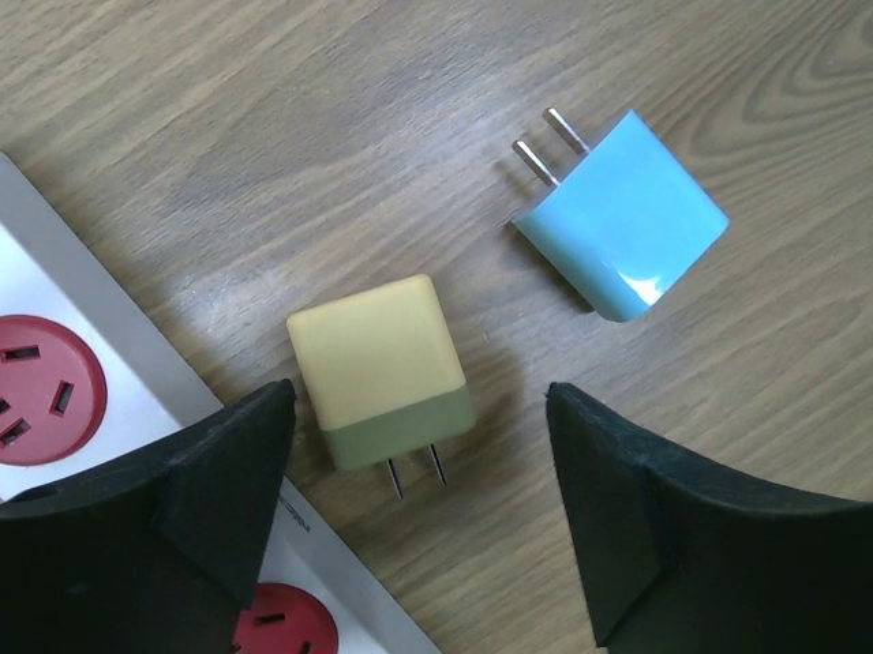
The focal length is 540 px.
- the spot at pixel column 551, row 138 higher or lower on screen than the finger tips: higher
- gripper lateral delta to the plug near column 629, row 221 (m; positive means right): 0.06
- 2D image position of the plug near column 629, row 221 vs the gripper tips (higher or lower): higher
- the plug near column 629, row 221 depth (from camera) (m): 0.14
